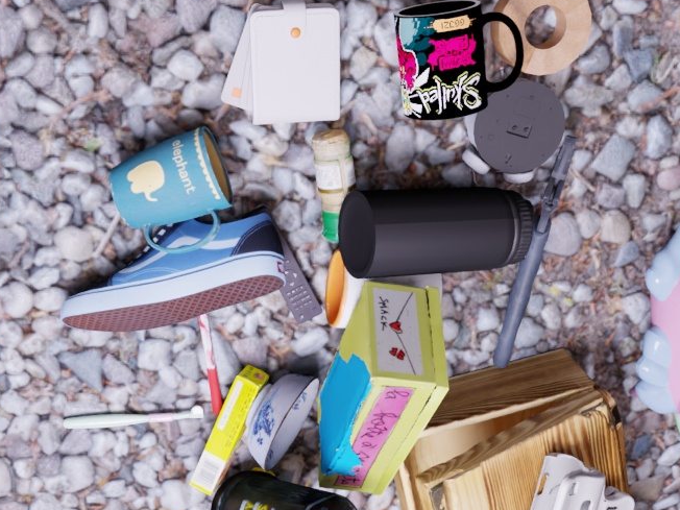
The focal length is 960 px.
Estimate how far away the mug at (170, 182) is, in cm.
93.1
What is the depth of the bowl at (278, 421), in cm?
103.8
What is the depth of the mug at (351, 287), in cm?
100.2
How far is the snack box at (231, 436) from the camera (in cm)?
106.1
